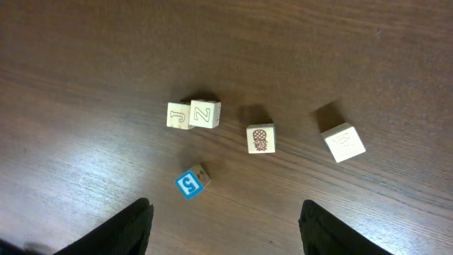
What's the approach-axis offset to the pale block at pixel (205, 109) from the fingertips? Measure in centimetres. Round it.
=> 18 centimetres
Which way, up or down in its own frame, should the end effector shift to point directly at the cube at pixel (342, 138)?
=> down
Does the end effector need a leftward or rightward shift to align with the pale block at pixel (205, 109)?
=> left
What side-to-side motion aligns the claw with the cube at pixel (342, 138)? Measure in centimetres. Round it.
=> right: 12 centimetres
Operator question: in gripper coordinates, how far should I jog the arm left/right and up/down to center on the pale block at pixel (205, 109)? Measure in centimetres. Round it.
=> left: 2 centimetres, down: 2 centimetres
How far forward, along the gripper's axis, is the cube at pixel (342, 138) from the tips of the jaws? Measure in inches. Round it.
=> 5 inches
